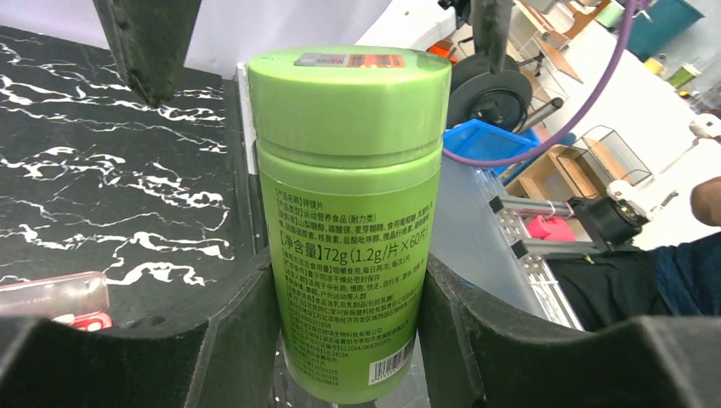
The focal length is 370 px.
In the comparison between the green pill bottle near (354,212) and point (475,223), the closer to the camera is the green pill bottle near (354,212).
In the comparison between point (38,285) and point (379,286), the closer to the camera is point (379,286).
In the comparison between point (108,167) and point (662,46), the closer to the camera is point (108,167).
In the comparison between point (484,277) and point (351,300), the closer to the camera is point (351,300).
